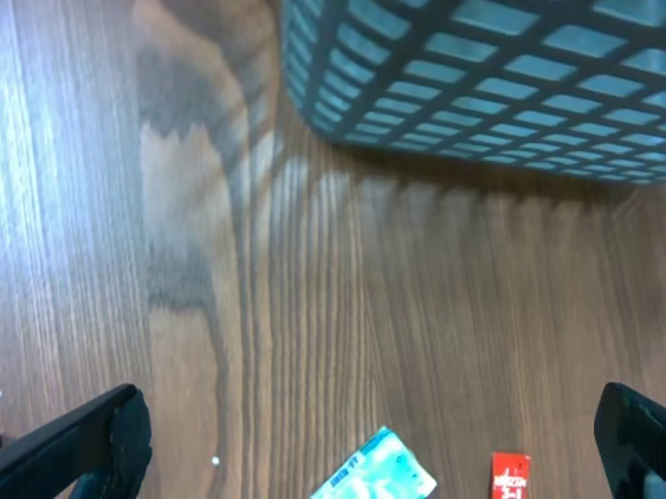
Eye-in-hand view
From the viewpoint of this photo, the spot at (587, 241) is 39.8cm away.
From the viewpoint of this photo, the spot at (35, 473) is 7.0cm away.
From the viewpoint of this photo, the spot at (24, 167) is 30.6cm away.
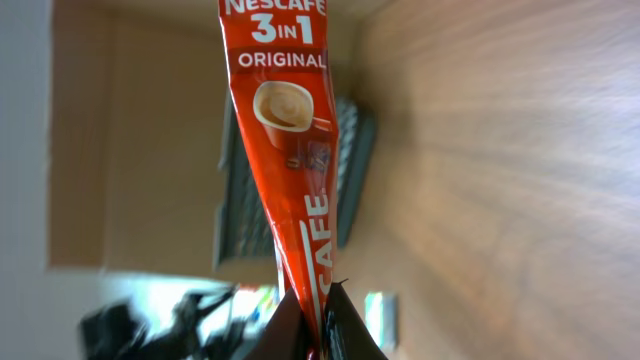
From the viewpoint of this photo, the spot at (65, 155) is 82.8cm away.
From the viewpoint of this photo, the spot at (562, 294) is 23.9cm away.
From the viewpoint of this photo, the spot at (429, 172) is 42.9cm away.
